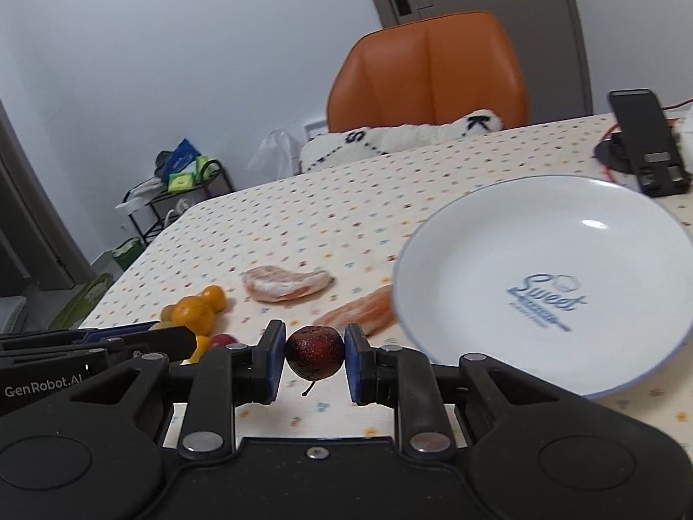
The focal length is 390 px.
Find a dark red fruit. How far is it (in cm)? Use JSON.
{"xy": [313, 348], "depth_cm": 12.2}
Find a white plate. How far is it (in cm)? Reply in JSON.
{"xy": [572, 280], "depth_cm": 22.4}
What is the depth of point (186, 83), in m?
1.83
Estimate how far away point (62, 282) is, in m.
2.63
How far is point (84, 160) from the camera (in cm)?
224.9
